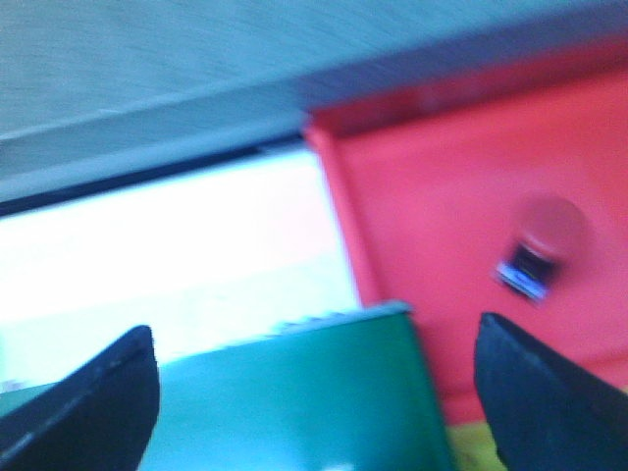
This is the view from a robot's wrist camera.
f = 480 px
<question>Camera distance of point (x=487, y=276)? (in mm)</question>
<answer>335mm</answer>
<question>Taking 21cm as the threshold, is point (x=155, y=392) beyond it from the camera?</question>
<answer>no</answer>
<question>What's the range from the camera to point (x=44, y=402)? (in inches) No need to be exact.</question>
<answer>3in</answer>
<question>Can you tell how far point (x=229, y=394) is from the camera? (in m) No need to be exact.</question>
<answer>0.26m</answer>
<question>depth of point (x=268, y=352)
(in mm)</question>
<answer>263mm</answer>
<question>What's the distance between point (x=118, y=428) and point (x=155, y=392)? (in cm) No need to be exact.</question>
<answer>2cm</answer>
